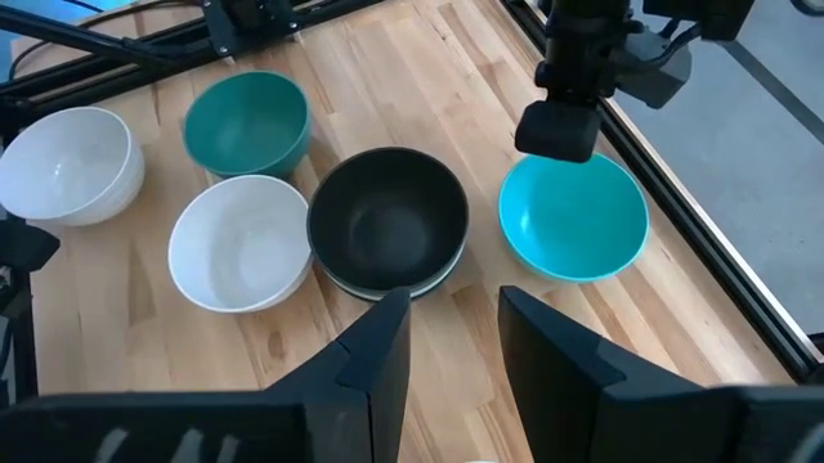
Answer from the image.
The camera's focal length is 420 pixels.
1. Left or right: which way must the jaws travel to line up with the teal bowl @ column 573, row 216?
right
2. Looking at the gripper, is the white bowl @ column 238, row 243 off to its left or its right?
left
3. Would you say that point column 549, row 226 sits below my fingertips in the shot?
no
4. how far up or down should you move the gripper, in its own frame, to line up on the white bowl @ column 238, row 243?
5 inches down
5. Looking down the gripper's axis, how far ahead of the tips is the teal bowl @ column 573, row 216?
14 inches
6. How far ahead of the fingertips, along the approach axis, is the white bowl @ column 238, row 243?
14 inches
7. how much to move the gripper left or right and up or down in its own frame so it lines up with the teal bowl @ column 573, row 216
7 inches right, then 4 inches down
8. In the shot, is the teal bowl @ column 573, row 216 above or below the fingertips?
above
